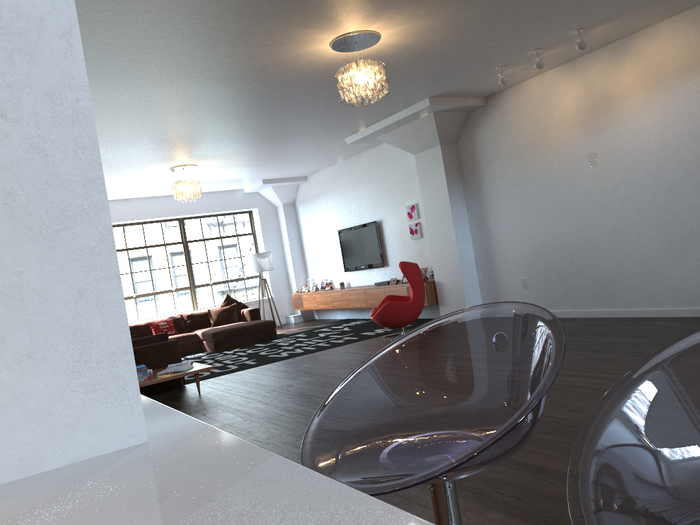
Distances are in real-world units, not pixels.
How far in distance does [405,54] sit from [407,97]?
165 centimetres

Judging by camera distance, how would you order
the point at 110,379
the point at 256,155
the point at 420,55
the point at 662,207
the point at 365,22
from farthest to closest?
the point at 256,155 > the point at 662,207 > the point at 420,55 > the point at 365,22 > the point at 110,379

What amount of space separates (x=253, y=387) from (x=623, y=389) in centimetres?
580

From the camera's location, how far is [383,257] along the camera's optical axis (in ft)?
35.0

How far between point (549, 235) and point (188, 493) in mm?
7279

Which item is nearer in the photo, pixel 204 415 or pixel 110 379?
pixel 110 379

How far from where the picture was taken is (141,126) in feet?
22.2

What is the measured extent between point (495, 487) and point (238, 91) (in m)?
4.64

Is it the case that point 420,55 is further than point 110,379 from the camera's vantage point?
Yes

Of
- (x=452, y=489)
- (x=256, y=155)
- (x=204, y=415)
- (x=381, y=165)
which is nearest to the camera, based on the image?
(x=452, y=489)

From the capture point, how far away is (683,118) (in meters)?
6.01

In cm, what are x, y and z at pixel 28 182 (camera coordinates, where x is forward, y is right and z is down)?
(114, -60, -15)

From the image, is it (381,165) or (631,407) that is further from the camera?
(381,165)

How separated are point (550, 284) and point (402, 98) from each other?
2987mm

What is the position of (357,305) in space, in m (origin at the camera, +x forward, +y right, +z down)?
(10.74, 0.13, 0.76)

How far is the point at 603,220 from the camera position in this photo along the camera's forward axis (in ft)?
22.7

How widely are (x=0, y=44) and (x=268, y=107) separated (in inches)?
231

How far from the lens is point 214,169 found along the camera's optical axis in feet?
33.0

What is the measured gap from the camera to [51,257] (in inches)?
45.1

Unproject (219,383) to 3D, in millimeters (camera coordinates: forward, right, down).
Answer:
(6917, -1486, 1377)

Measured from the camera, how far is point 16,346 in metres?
1.10

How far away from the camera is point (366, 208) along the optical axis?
1089 cm

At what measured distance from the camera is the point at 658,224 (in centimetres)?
638
